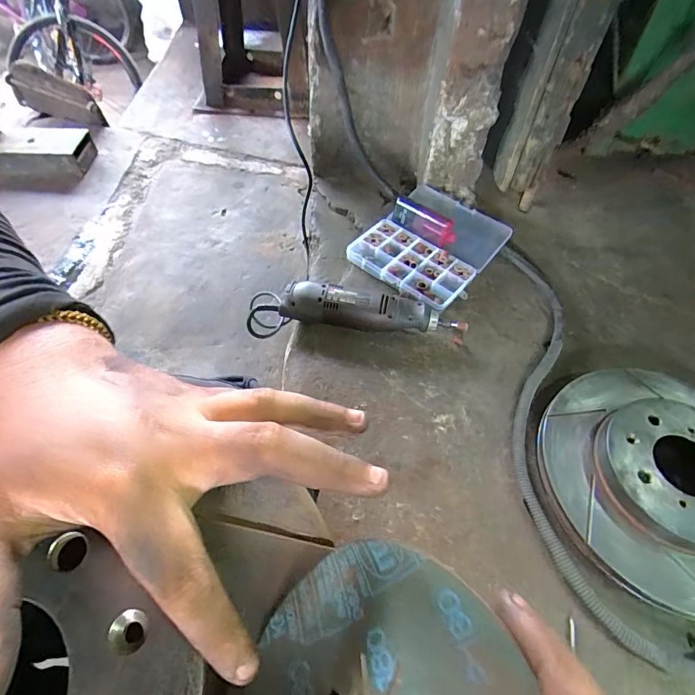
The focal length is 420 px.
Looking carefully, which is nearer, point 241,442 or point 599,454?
point 241,442

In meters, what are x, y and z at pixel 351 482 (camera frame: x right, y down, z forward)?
(0.001, 0.050, 0.153)

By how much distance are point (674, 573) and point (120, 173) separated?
1.417 metres

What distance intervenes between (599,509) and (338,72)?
2.151 feet

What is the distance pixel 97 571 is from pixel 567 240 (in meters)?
0.719

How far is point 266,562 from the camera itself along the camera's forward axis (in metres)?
0.182

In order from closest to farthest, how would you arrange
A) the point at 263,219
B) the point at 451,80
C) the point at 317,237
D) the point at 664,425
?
the point at 664,425, the point at 451,80, the point at 317,237, the point at 263,219

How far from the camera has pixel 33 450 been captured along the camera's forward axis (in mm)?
142

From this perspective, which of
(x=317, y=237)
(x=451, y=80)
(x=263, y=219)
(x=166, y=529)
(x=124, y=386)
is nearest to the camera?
(x=166, y=529)

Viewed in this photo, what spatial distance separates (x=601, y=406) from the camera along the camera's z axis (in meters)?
0.471

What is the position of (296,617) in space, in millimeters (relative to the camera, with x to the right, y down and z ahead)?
(-20, 105, 164)

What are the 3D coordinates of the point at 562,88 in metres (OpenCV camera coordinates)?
(0.278, -0.335, 0.542)

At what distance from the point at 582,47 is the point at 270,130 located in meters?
0.985

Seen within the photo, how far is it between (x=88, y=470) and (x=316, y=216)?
0.634m

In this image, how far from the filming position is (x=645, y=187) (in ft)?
2.405

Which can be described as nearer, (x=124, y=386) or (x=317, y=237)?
(x=124, y=386)

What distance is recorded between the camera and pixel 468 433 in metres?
0.471

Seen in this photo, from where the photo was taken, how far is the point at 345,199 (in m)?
0.731

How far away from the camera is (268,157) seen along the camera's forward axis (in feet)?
4.026

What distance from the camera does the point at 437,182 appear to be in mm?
681

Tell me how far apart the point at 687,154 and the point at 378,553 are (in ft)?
3.003

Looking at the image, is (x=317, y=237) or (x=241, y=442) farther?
(x=317, y=237)

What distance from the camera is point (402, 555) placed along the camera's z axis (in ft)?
0.466
